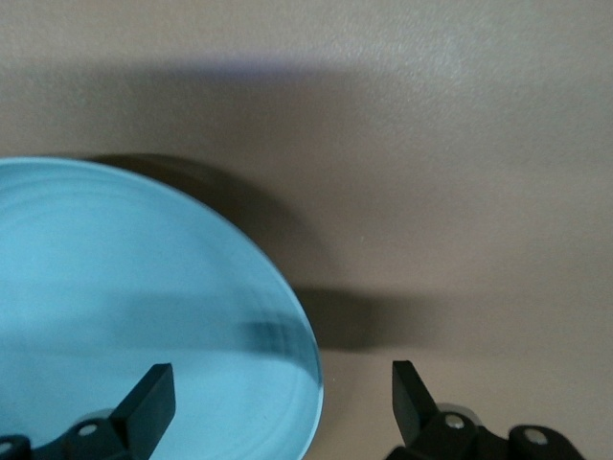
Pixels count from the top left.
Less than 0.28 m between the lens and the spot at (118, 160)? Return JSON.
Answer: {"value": true}
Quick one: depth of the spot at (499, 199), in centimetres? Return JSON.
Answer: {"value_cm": 14.6}
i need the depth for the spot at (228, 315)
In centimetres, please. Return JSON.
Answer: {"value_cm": 16.4}
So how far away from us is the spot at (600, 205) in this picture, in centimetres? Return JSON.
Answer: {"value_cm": 14.6}
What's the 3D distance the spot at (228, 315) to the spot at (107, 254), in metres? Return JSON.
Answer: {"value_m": 0.057}
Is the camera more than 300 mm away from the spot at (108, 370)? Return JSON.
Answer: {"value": false}
